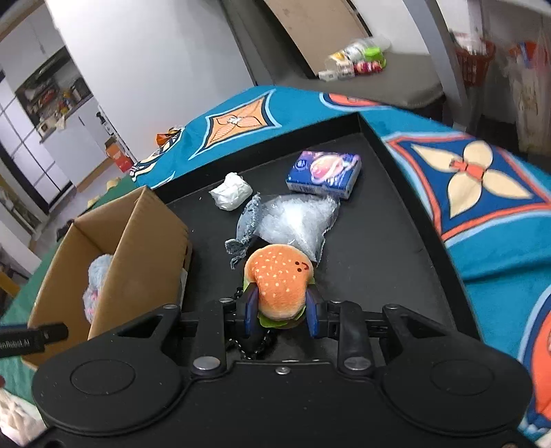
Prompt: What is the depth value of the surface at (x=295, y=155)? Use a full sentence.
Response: From where the picture was taken, the surface at (x=295, y=155) is about 337 mm away.

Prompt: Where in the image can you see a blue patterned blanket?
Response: (x=482, y=193)

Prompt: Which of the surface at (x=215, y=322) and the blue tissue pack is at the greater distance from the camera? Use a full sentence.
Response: Depth comparison of the surface at (x=215, y=322) and the blue tissue pack: the farther is the blue tissue pack.

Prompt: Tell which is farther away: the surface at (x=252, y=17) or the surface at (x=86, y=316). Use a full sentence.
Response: Checking the surface at (x=252, y=17) against the surface at (x=86, y=316), the farther from the camera turns out to be the surface at (x=252, y=17).

